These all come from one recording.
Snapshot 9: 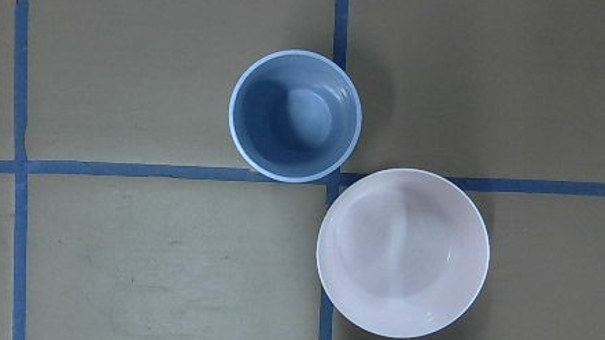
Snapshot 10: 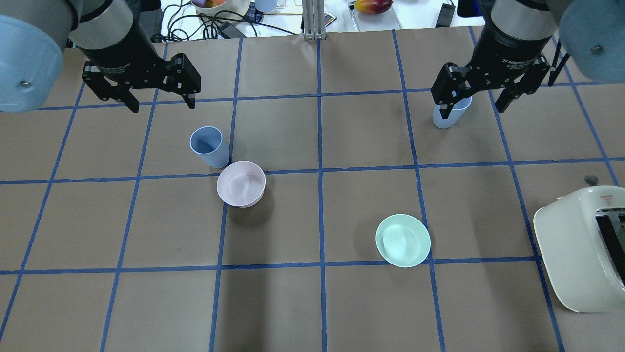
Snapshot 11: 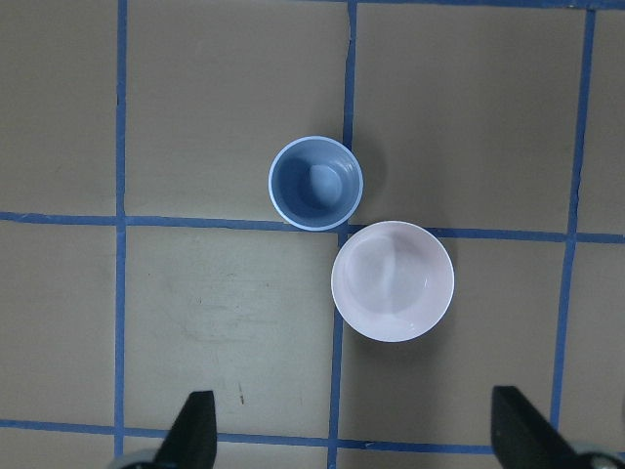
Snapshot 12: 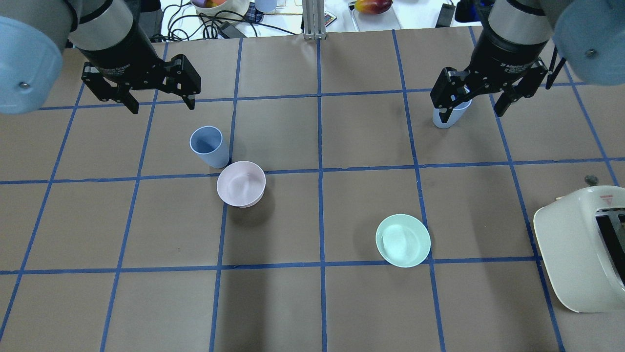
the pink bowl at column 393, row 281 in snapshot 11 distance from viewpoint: 48.3 cm
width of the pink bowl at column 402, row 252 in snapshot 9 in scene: 12.4 cm
